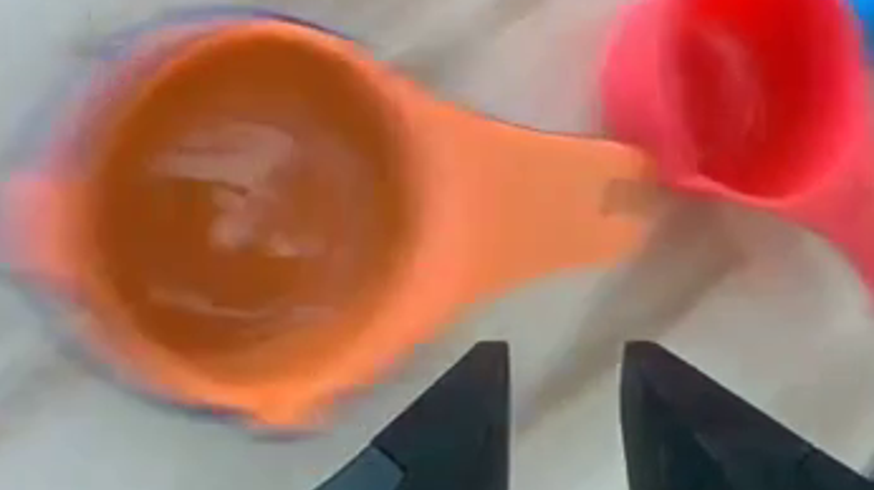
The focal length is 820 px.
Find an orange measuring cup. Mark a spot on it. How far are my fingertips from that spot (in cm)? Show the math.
Where the fingertips would meet: pixel (576, 382), depth ≈ 11.0 cm
Orange measuring cup: pixel (269, 210), depth ≈ 21.2 cm
Forward = object depth - fingertip depth = 21.2 - 11.0 = 10.2 cm
Right of the fingertips ≈ -7.0 cm
Down from the fingertips ≈ -2.6 cm
Distance = √(forward² + right² + down²) = √(10.2² + (-7.0)² + (-2.6)²) = 12.6 cm
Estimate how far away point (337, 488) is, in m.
0.07
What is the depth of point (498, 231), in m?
0.19
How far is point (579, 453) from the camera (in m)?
0.27
